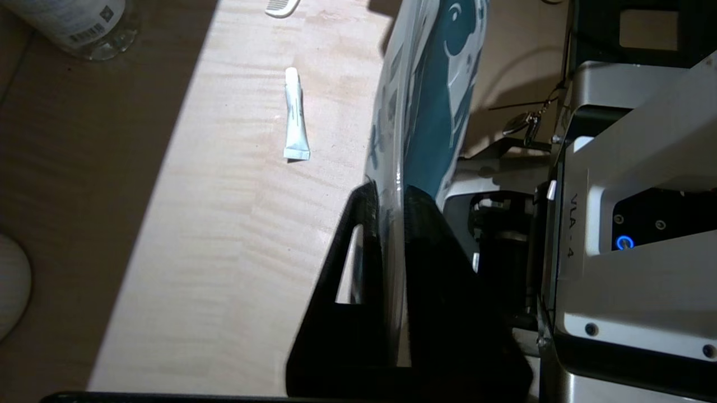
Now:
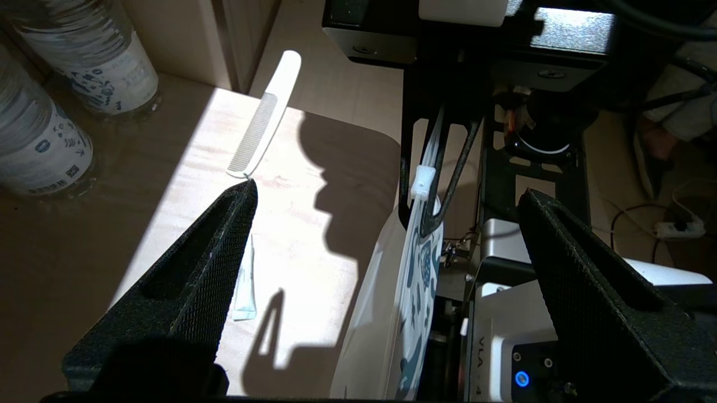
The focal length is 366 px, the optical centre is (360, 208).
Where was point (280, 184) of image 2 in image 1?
[326, 20]
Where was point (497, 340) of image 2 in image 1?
[595, 191]
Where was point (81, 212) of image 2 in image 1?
[127, 68]
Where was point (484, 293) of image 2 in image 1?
[576, 148]
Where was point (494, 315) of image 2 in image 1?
[590, 165]
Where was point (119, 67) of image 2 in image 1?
out of view
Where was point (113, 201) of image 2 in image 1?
[156, 55]
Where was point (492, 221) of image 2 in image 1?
[587, 64]
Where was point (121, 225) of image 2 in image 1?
[166, 77]
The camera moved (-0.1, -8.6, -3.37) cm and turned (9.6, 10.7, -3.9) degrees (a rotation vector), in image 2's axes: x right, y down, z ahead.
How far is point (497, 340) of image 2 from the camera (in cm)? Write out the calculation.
Match in image 1: (595, 191)
Lens distortion: small
With the camera's turn undone = (595, 191) rotated by (-9.6, -10.7, 3.9) degrees = (508, 264)
Shift in y = 264 - 340 = -76 px
Pixels from centre = 264 - 208 = 56 px
Depth = (focal length * move down - pixels from centre * move ahead) / shift = (366 * (-8.6) - 56 * (-3.37)) / (-76) = (-3147.6 - (-188.72)) / (-76) = -2958.88 / (-76) = 38.9 cm
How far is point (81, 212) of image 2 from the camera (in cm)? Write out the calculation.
Match in image 1: (127, 68)
Lens distortion: small
With the camera's turn undone = (127, 68) rotated by (-9.6, -10.7, 3.9) degrees = (44, 101)
Shift in y = 101 - 212 = -111 px
Pixels from centre = 101 - 208 = -107 px
Depth = (focal length * move down - pixels from centre * move ahead) / shift = (366 * (-8.6) - (-107) * (-3.37)) / (-111) = (-3147.6 - 360.59) / (-111) = -3508.19 / (-111) = 31.6 cm
